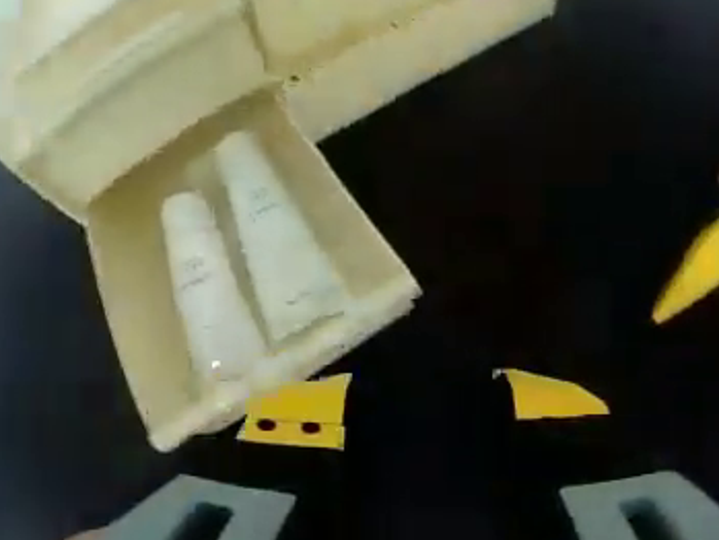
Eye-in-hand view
How much distance separates the camera from the spot at pixel (557, 400)? Use a full sentence.
Answer: The distance from the camera to the spot at pixel (557, 400) is 3.4 inches.
what depth is the spot at pixel (50, 275) at
Use a full sentence.
Answer: The distance between the lens and the spot at pixel (50, 275) is 8.5 inches.
Quick one: depth of the spot at pixel (592, 431)? Use a full sentence.
Answer: The spot at pixel (592, 431) sits 2.9 inches from the camera.
Camera-to-spot at pixel (520, 411) range? Use a full sentence.
Answer: The image puts the spot at pixel (520, 411) at a depth of 3.3 inches.
Answer this for the image: the spot at pixel (332, 388) closer to the camera than the spot at pixel (264, 440)? Reply YES or NO.
Answer: NO
Tell me the distance from the camera to the spot at pixel (116, 495). Use a full sentence.
Answer: Along the camera's viewing axis, the spot at pixel (116, 495) is 6.4 inches out.
